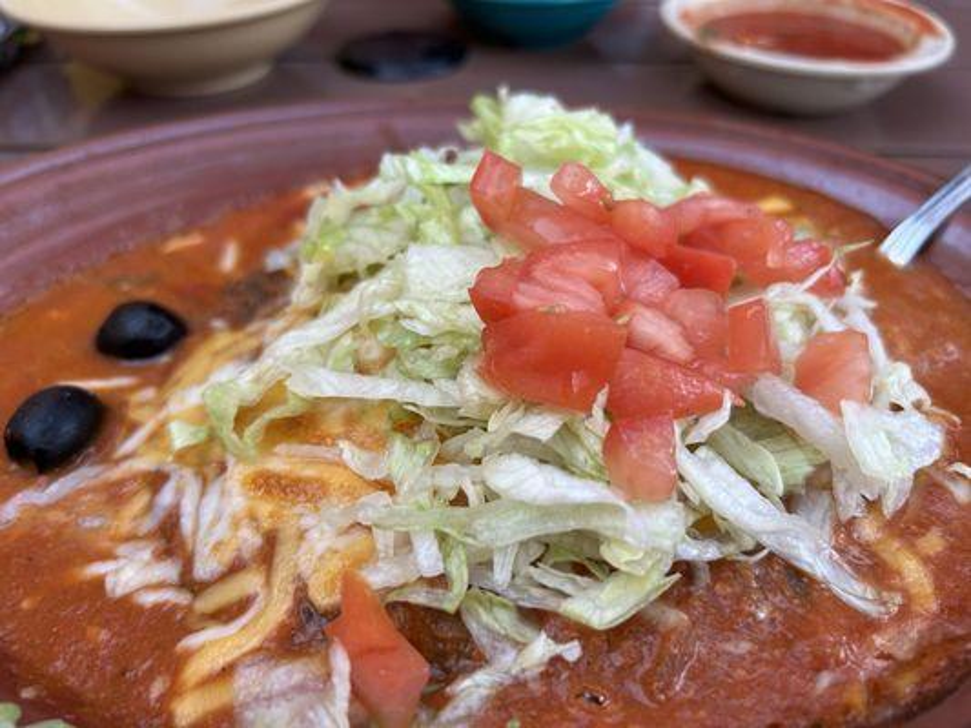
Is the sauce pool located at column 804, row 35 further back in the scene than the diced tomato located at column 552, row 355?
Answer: Yes.
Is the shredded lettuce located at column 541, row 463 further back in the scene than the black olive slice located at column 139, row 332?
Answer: No.
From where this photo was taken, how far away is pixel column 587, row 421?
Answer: Estimated at 27.6 centimetres.
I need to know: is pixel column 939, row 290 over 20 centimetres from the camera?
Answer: Yes.
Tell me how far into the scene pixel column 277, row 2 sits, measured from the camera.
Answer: Somewhere near 48.6 centimetres.
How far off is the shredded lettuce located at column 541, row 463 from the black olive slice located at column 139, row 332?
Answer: Just about 11.4 centimetres.
